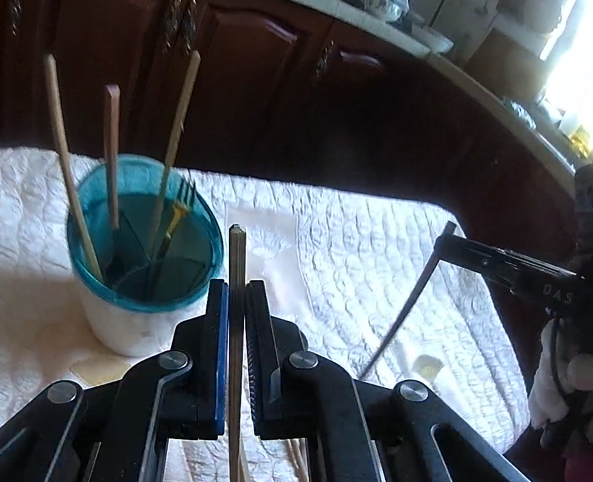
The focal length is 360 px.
Work out how far the teal-rimmed holder near (x=146, y=275) is from the camera's viewpoint.
Relative to the camera, the teal-rimmed holder near (x=146, y=275) sits at a depth of 10.2 inches.
The quilted cloth near (x=355, y=234) and the fork near (x=181, y=205): which is further from the camera?
Of the two, the quilted cloth near (x=355, y=234) and the fork near (x=181, y=205), the farther is the quilted cloth.
From the fork near (x=181, y=205), how far is the quilted cloth near (x=355, y=234)?
Measured in 3D, the distance from the fork near (x=181, y=205) to the quilted cloth near (x=355, y=234) is 11.9 inches.
